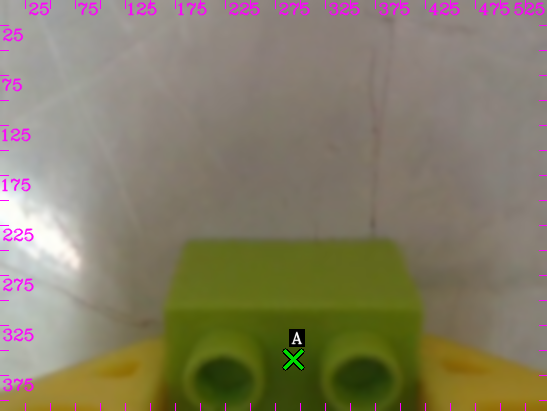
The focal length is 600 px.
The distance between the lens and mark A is 72 mm.
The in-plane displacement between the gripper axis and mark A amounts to 0 mm to the right and 17 mm up.
